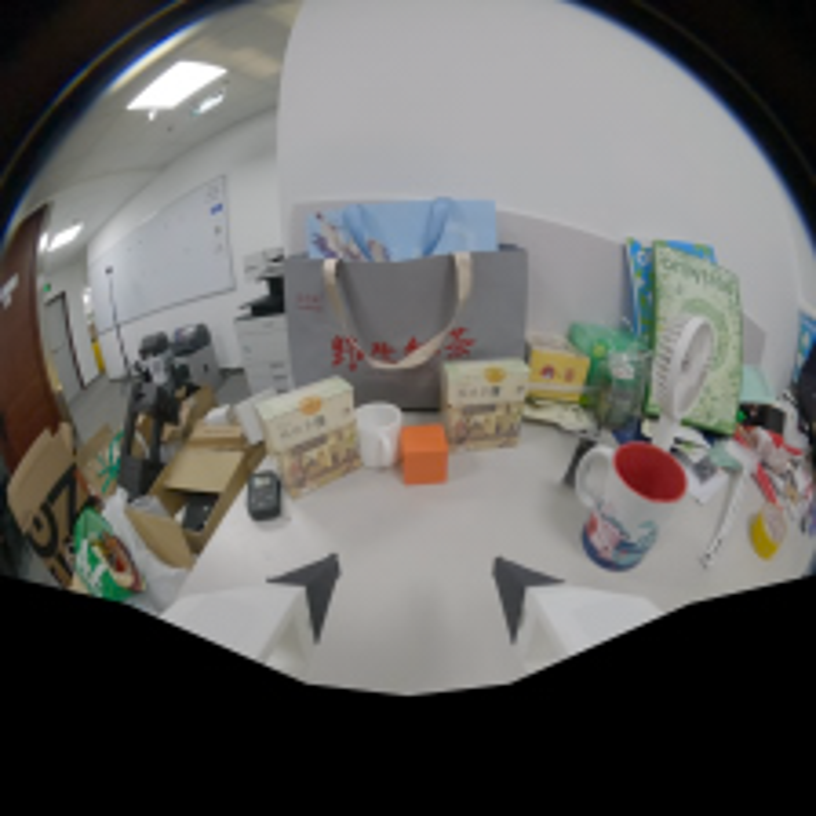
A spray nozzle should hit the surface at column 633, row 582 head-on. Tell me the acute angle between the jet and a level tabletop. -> 90 degrees
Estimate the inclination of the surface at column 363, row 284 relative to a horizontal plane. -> 79 degrees
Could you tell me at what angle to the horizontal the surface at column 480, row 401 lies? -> 85 degrees
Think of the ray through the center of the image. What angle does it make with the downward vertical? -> 61 degrees
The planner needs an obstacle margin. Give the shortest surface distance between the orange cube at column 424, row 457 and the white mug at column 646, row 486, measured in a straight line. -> 0.137 m
